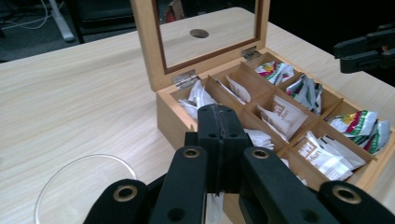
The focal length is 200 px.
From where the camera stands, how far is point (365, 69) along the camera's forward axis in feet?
0.883

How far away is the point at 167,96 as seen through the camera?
0.252m

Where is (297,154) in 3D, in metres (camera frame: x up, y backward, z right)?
(-0.046, -0.217, 0.108)

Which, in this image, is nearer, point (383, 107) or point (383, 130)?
point (383, 130)

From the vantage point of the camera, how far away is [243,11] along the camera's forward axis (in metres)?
0.332

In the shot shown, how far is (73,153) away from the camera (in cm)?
26.7

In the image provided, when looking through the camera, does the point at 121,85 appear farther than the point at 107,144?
Yes

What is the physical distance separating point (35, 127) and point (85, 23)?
867mm

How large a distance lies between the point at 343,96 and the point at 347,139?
0.086 metres

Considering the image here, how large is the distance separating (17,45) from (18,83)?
1.503m

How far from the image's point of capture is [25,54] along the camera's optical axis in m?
1.356

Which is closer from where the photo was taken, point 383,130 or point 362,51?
point 383,130

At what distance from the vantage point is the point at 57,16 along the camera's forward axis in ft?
5.364

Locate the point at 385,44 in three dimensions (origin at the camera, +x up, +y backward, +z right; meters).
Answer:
(0.097, -0.289, 0.270)

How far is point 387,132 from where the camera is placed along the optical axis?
0.813 feet

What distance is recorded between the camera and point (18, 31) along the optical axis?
1.523 metres

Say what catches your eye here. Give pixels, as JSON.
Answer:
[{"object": "glass", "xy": [79, 186]}]

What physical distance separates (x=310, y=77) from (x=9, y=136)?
0.443 m
